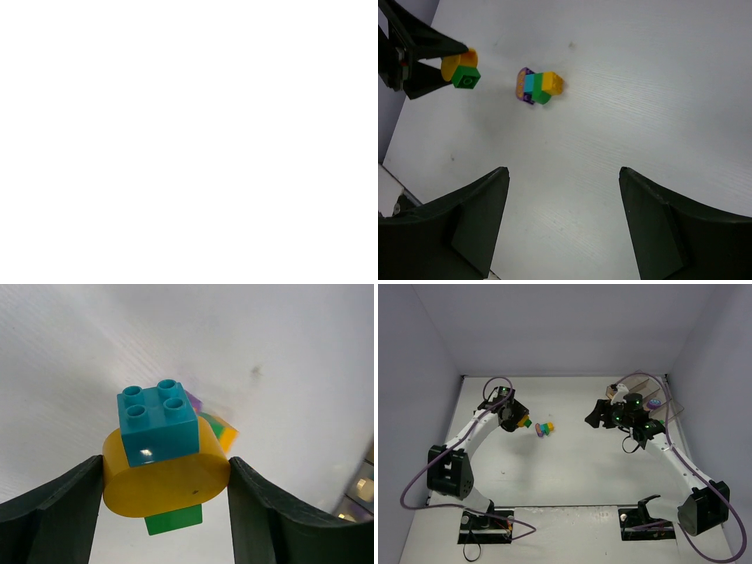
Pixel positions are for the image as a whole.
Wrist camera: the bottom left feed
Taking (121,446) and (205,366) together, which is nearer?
(121,446)

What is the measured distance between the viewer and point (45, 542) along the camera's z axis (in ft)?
0.256

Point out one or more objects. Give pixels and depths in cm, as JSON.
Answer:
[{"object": "yellow oval brick", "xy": [161, 484], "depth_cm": 12.6}, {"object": "teal brick", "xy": [159, 421], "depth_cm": 10.6}]

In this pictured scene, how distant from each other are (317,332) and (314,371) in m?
0.049

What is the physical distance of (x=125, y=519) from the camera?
11.93 inches

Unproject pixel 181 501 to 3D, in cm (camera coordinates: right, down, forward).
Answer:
(-0.3, 3.9, 13.7)

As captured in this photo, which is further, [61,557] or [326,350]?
[326,350]

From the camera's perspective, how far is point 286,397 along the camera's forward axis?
0.347 metres

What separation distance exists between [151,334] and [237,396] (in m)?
0.123

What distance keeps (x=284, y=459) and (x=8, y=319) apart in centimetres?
36.5

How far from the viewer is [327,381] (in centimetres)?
37.2

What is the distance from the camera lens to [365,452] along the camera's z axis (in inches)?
19.51

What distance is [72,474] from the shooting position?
0.112 m

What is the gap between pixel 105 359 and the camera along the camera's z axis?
0.220 meters

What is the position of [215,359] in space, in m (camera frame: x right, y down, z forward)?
(0.028, -0.063, 0.272)

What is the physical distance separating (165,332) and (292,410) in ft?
0.688

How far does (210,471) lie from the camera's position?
12.8 centimetres

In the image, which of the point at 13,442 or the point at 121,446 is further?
the point at 13,442
